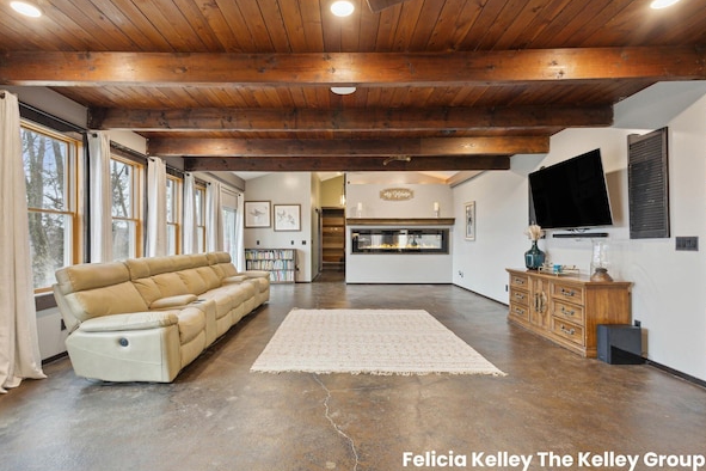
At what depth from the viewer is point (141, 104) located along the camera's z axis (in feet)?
12.3

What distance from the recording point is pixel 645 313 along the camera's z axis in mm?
3321

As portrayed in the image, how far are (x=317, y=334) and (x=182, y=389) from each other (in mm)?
1746

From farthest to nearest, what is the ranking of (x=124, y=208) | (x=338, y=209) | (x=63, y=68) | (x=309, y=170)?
(x=338, y=209), (x=309, y=170), (x=124, y=208), (x=63, y=68)

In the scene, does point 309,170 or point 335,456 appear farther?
point 309,170

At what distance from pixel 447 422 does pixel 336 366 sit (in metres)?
1.19

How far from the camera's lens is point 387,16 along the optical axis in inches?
89.7

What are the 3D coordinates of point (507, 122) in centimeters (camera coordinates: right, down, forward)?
(172, -126, 394)

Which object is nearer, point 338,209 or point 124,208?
point 124,208

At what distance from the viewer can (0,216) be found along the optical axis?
2596 mm

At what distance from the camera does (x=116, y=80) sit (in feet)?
8.69

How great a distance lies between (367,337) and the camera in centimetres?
402

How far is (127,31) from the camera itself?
7.91 feet

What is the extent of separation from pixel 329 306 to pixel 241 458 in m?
4.09

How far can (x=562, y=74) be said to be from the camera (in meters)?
2.73

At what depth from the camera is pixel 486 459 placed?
184cm

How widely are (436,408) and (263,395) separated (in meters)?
1.26

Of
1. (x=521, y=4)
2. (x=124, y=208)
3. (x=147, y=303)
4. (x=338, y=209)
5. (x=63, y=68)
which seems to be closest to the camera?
(x=521, y=4)

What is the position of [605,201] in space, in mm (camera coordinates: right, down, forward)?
(2559, -341, 3604)

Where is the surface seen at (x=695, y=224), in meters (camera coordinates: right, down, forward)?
(2.75, -0.09, 2.86)

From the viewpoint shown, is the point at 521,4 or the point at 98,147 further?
the point at 98,147

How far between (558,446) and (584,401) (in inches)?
30.0

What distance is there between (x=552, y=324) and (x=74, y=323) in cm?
470
